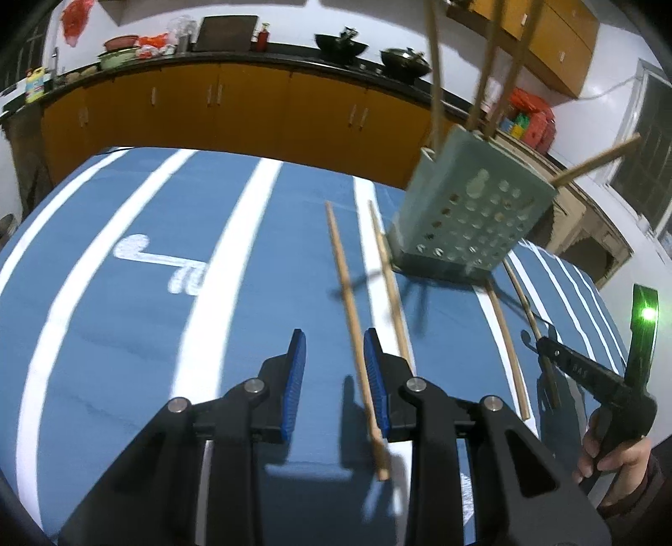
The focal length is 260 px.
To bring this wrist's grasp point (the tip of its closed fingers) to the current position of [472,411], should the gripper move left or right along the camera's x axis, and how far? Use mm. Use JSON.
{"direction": "right", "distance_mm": 42}

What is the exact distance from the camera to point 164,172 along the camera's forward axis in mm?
254

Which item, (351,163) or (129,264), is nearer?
(129,264)

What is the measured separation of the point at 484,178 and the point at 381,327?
0.463ft

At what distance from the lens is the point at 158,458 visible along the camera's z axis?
0.039 meters

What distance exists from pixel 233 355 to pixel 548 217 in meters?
1.555

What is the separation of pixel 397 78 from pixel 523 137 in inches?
41.45

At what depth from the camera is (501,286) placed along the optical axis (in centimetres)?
28.2

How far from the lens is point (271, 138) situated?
1210mm

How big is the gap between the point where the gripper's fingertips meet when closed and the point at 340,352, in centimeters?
4.2

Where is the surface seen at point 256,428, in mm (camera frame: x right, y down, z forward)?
(-21, 40, 56)

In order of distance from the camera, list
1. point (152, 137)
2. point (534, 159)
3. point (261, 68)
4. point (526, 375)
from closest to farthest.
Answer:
1. point (526, 375)
2. point (534, 159)
3. point (261, 68)
4. point (152, 137)

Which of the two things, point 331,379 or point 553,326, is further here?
point 553,326

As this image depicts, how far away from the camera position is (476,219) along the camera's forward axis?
7.71 inches

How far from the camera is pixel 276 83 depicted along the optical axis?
985 mm

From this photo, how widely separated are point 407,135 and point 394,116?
0.426 ft

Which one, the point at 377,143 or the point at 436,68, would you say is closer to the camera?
the point at 436,68

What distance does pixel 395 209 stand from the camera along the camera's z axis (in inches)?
12.73

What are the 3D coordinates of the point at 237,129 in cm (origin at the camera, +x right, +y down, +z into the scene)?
(-52.6, -77.1, 115.1)

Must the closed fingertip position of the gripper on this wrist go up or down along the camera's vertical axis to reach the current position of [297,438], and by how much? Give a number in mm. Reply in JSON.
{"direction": "down", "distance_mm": 57}

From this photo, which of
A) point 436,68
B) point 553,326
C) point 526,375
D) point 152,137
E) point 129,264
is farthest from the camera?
point 152,137

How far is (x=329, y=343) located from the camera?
17.1cm

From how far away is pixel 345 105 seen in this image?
109.4 centimetres

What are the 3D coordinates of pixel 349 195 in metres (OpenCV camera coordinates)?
(0.017, -0.098, 0.313)

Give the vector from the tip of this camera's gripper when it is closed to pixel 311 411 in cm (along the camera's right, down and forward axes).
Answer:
(-1.4, 4.6, 0.5)

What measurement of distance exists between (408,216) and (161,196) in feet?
0.836

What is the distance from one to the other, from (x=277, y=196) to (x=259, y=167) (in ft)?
0.241
